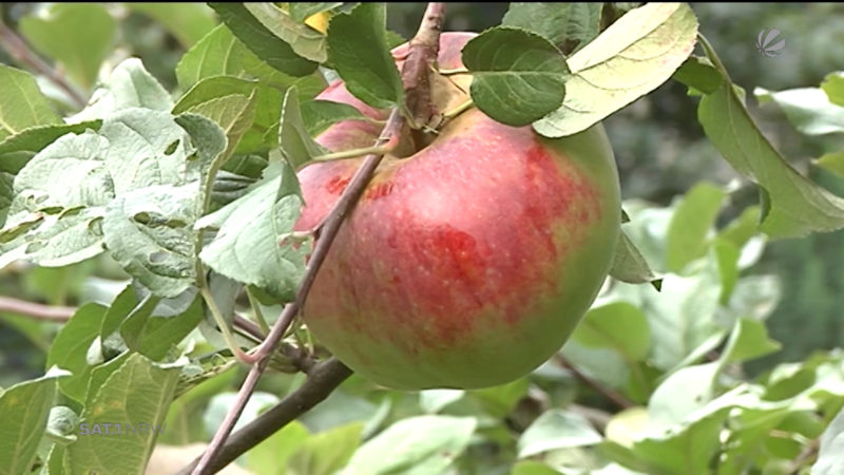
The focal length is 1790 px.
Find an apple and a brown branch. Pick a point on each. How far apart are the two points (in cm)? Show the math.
Apple: at (460, 245), depth ~ 40.5 cm
Brown branch: at (594, 383), depth ~ 74.6 cm
Difference in the image plane ~ 8.6 cm
Depth difference = 74.6 - 40.5 = 34.1 cm
Total distance = sqrt(difference in the image plane**2 + depth difference**2) = sqrt(8.6**2 + 34.1**2) = 35.2 cm
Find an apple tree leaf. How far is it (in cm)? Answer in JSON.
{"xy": [237, 64], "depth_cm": 49.5}
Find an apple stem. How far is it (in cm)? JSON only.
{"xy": [355, 153], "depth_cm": 40.7}
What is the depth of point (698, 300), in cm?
71.3
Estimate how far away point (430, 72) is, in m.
0.429
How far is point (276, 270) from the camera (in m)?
0.383
